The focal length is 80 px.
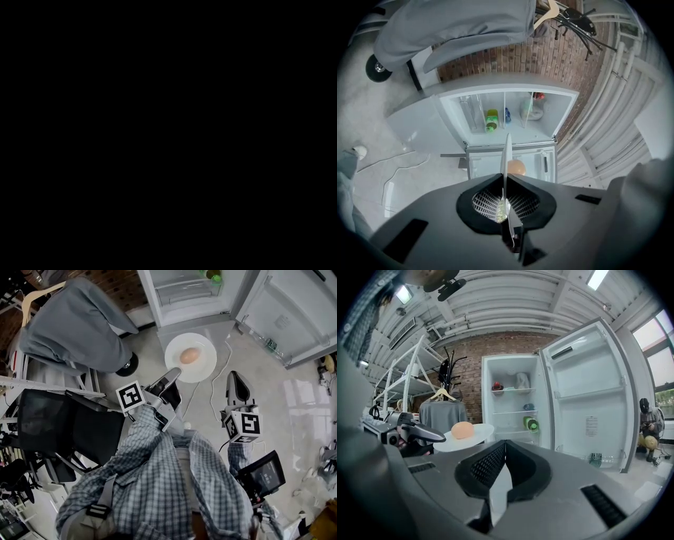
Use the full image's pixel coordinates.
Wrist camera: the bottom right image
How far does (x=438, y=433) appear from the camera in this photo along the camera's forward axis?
150 millimetres

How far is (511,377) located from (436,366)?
1360 millimetres

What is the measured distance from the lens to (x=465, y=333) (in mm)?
1225

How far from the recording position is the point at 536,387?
26.68 inches

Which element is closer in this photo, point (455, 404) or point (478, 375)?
point (455, 404)

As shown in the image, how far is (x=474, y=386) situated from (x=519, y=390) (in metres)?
0.726

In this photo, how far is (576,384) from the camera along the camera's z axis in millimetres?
331

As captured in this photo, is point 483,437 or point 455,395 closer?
point 483,437

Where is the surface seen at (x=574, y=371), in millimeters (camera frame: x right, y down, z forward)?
(371, -169, 338)

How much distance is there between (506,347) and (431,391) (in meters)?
1.478

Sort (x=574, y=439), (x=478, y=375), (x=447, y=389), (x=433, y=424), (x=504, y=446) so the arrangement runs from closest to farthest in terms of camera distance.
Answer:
(x=504, y=446)
(x=574, y=439)
(x=433, y=424)
(x=447, y=389)
(x=478, y=375)

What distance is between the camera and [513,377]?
0.907 meters

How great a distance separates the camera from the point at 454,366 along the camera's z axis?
1204mm

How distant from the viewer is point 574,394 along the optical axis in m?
0.339

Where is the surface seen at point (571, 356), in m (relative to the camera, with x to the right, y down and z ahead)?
(0.362, -0.257, 0.336)

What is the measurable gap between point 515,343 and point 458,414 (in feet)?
4.622

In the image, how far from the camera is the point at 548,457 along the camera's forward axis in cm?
6.1
